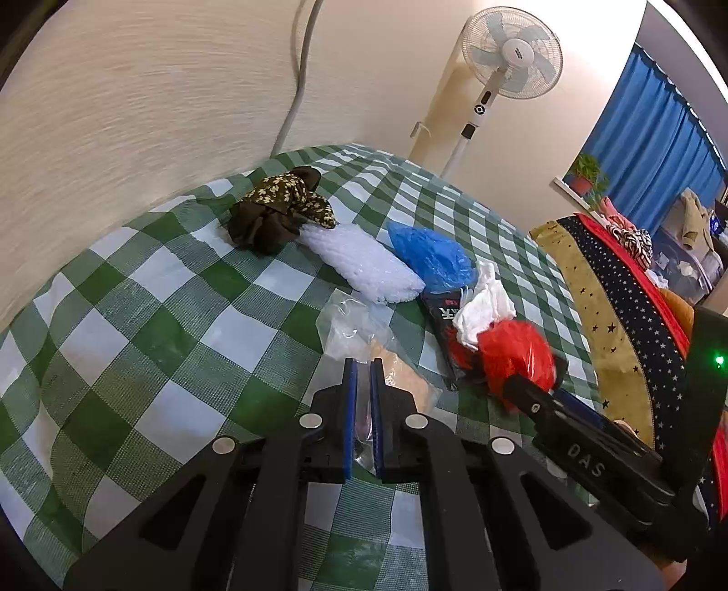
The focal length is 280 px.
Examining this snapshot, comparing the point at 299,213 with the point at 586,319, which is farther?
the point at 586,319

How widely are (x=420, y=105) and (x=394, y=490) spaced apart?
1.13 m

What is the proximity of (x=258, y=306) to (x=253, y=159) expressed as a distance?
0.20m

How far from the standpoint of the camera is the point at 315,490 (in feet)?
0.34

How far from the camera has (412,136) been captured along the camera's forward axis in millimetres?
1069

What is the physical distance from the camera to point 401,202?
1.174ft

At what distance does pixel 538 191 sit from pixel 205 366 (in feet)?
5.38

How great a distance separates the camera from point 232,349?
0.13m

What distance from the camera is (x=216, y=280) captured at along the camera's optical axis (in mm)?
151

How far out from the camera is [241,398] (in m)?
0.12

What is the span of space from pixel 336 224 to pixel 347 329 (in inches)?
5.09

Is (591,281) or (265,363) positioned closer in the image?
(265,363)

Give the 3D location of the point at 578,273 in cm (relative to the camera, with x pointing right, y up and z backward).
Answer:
(65.4, 7.1, -67.2)

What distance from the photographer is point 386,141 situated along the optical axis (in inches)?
30.12

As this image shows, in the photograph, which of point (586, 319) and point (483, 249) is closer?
point (483, 249)

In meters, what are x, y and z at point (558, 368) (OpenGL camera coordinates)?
(0.153, -0.056, -0.177)

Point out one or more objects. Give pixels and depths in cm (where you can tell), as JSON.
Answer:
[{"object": "green checked cloth", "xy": [150, 318], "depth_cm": 11.0}, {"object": "clear plastic bag", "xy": [353, 323]}]

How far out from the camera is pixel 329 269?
20.3 cm
